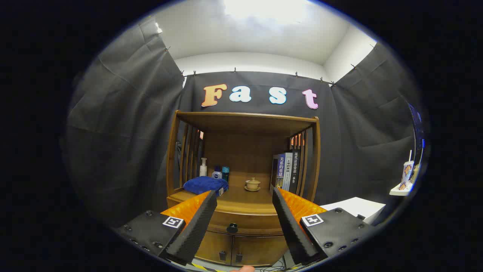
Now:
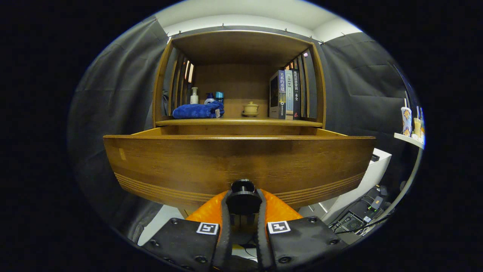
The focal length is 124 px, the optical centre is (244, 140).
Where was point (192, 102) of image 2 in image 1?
[201, 172]
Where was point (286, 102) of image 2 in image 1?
[282, 186]
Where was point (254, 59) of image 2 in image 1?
[260, 132]
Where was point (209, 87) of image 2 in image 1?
[218, 156]
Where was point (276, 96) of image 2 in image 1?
[275, 177]
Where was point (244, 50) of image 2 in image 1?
[249, 127]
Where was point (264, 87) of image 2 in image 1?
[269, 160]
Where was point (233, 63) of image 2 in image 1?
[240, 133]
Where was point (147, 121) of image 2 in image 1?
[160, 167]
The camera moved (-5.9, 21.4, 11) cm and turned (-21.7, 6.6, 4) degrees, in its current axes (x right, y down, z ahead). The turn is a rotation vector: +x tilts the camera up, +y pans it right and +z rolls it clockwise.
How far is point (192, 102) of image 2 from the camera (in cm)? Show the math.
Match in image 1: (201, 172)
Lens distortion: too large to triangulate
Depth ≈ 63.4 cm
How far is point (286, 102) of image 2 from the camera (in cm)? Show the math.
Match in image 1: (282, 186)
Lens distortion: too large to triangulate
Depth ≈ 50.3 cm
